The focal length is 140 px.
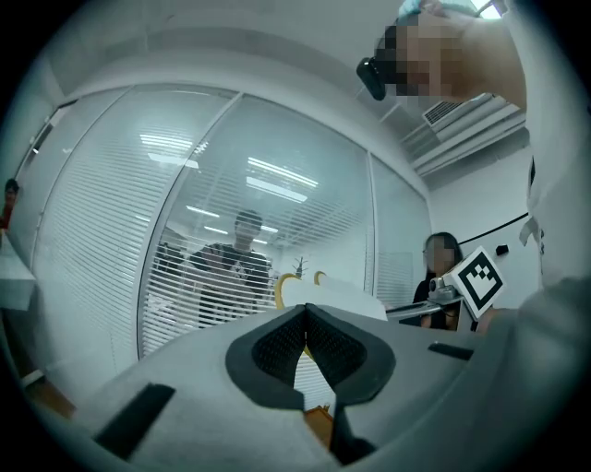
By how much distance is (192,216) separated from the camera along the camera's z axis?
0.46 metres

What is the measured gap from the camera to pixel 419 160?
128.7 centimetres

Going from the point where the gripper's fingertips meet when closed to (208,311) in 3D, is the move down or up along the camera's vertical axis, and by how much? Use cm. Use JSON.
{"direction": "down", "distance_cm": 23.1}

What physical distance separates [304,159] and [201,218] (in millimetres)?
591

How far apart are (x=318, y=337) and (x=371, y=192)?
101.7 centimetres

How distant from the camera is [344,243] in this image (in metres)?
0.72

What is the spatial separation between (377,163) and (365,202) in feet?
1.65

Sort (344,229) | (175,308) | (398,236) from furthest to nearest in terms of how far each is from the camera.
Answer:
1. (398,236)
2. (344,229)
3. (175,308)

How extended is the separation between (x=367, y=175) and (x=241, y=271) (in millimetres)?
1007

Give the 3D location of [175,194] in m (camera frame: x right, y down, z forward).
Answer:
(-0.488, -0.162, 0.442)

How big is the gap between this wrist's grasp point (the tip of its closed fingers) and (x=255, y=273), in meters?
0.47

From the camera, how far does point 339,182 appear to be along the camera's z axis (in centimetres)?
79.1

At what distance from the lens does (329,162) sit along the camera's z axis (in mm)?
797

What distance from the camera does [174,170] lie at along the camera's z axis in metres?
0.45

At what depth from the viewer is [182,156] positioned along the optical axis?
0.47m

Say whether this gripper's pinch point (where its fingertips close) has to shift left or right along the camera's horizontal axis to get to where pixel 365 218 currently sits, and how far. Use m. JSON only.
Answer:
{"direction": "right", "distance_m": 0.398}

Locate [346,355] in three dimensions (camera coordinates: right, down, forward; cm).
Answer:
(3.0, 7.5, 6.9)

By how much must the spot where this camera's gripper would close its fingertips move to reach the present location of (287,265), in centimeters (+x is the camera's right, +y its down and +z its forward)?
(-5.5, 7.1, 47.3)

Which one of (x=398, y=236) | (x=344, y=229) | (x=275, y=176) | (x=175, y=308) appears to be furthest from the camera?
(x=398, y=236)

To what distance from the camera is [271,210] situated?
1.970ft

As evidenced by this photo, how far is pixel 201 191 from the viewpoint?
0.49m

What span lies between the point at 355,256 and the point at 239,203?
2.064 feet

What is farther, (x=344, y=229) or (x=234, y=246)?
(x=344, y=229)

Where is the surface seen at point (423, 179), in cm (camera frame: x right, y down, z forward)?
(175.9, -80.0, 152.5)

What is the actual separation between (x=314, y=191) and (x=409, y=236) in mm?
910

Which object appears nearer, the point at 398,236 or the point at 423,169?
the point at 398,236

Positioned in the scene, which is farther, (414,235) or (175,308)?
(414,235)
